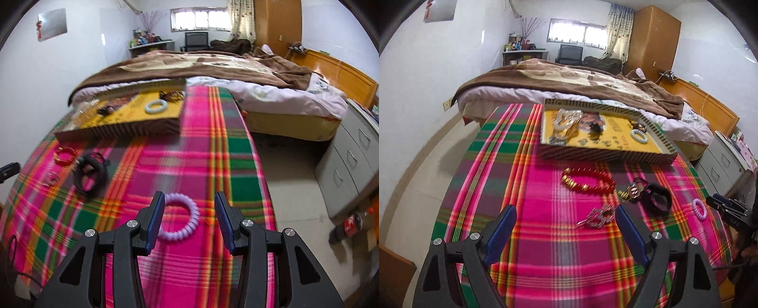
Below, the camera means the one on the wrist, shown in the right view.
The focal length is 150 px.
**Question:** Please tell me whether the brown blanket @ (569, 80) or the black clip @ (595, 127) is farther from the camera.
**Answer:** the brown blanket

**Question:** Please tell me whether the yellow-lined box @ (666, 147) or the silver hair clip @ (598, 216) is farther from the camera.
**Answer:** the yellow-lined box

**Question:** Please tell me whether the point at (611, 239) or the point at (479, 87) is farther from the camera.
**Answer:** the point at (479, 87)

**Question:** Please tell me whether the point at (467, 155) or the point at (630, 105) is farther from the camera.
**Answer:** the point at (630, 105)

**Question:** Please tell me whether the point at (566, 287) or the point at (661, 189) is farther from the camera.
**Answer:** the point at (661, 189)

**Question:** need distance the yellow-lined box @ (666, 147) to the point at (479, 87)
Say it as you would aloud.
**Answer:** eighty-five centimetres

**Question:** Is the point at (673, 153) less than 20 centimetres from the camera?
**Answer:** nope

